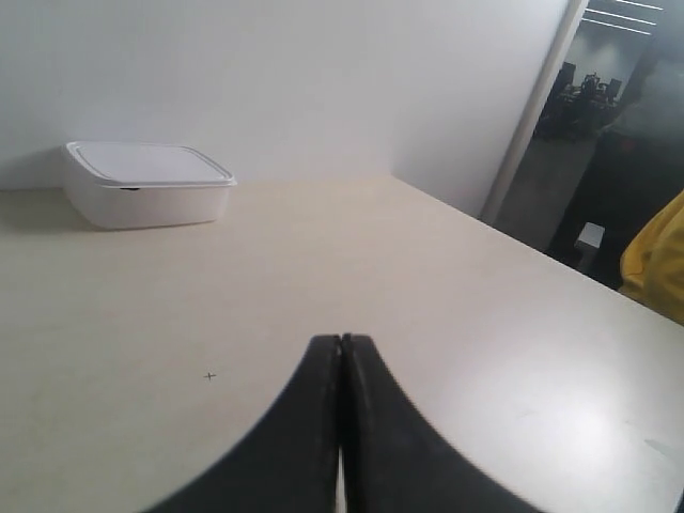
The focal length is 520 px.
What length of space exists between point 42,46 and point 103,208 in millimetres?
185

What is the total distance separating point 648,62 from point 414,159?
2.21 m

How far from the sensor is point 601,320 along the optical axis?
75.4cm

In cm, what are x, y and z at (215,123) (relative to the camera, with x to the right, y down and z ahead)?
(-18.6, -16.3, 78.6)

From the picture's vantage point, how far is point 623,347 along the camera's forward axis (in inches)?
27.27

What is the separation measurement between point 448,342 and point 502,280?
246 mm

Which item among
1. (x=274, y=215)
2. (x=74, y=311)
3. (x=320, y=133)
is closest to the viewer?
(x=74, y=311)

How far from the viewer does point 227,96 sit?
30.61 inches

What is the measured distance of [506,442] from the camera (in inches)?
17.99

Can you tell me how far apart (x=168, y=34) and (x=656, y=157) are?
8.295ft

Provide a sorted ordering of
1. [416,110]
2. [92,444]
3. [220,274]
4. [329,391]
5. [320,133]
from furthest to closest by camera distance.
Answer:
[416,110]
[320,133]
[220,274]
[92,444]
[329,391]

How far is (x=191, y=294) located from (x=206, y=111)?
13.14 inches

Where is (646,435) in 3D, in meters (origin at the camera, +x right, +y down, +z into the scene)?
(0.301, 0.200, 0.523)

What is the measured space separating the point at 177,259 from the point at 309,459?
1.804 feet

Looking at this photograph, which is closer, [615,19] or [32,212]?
[32,212]

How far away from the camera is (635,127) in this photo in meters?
2.68

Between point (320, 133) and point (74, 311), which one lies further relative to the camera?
point (320, 133)

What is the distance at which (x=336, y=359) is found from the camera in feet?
0.33

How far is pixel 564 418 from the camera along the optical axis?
51.3 centimetres

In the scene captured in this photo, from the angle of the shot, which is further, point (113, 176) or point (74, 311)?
point (113, 176)

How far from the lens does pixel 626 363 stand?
0.65 m

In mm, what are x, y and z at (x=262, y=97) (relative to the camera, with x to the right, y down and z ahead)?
(-122, -211, 824)

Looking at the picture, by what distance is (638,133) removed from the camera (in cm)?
265.0
